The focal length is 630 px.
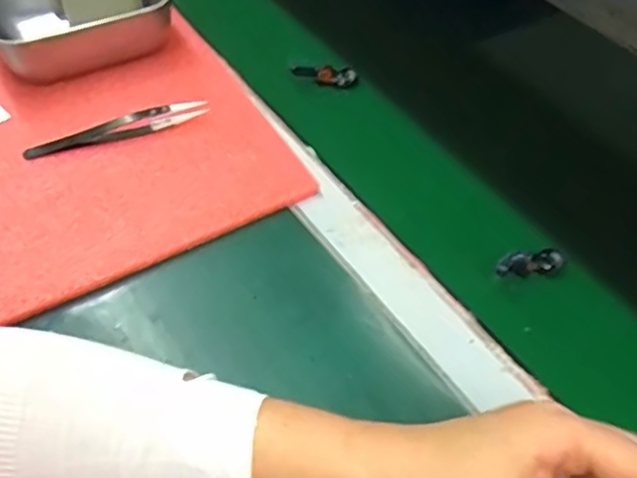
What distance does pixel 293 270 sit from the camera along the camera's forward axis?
1.243 feet

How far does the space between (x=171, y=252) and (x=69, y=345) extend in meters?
0.108

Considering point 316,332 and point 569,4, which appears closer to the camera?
point 316,332

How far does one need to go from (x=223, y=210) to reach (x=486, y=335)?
0.579 ft

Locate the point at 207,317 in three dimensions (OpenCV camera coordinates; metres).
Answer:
(-0.064, 0.045, 0.362)

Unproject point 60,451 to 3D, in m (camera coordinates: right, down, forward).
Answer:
(-0.103, 0.085, 0.252)

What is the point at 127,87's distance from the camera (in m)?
0.471

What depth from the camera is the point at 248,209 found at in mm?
403

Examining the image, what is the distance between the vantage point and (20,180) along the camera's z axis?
0.406 meters

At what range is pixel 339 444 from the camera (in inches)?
10.10

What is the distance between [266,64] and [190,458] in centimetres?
46.8

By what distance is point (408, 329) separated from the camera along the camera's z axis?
35.9 cm

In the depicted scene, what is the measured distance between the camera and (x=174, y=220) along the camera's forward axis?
0.394m

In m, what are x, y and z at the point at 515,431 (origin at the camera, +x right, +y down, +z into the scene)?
(0.077, 0.076, 0.248)

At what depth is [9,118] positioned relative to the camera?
44.8 cm

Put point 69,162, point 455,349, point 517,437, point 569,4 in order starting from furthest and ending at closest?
point 569,4 > point 69,162 > point 455,349 > point 517,437

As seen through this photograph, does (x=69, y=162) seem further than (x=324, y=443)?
Yes

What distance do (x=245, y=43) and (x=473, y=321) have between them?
0.398 m

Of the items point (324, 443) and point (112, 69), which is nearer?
point (324, 443)

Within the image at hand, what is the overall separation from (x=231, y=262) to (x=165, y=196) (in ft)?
0.214

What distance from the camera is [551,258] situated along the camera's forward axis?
38.5 cm

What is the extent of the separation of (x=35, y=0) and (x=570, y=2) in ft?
1.519

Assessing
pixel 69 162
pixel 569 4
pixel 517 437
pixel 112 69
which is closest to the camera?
pixel 517 437
